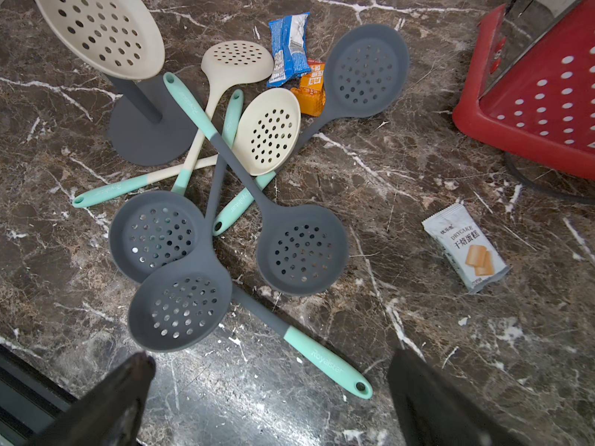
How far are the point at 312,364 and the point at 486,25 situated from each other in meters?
0.450

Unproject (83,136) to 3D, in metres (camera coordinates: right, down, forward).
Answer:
(-0.315, -0.118, 0.335)

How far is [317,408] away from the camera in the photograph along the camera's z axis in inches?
10.42

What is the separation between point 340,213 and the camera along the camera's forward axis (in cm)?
31.6

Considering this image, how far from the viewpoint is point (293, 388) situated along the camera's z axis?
268 millimetres

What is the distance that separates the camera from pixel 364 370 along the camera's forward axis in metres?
0.275

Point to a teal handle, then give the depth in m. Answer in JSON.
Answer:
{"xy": [325, 360], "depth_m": 0.263}

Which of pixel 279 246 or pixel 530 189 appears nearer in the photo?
pixel 279 246

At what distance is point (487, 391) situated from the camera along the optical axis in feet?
0.896

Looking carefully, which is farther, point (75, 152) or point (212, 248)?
point (75, 152)

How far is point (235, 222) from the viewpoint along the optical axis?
1.028 ft

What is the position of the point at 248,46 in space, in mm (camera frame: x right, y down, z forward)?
(-71, -236, 351)

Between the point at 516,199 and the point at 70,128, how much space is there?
0.605 meters

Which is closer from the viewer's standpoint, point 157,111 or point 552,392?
point 552,392

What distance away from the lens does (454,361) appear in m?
0.279

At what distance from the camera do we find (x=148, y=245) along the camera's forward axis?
27.5cm

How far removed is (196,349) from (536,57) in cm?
42.7

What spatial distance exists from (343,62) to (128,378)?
0.381 meters

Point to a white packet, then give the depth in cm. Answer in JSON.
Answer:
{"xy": [466, 247], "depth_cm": 29.2}
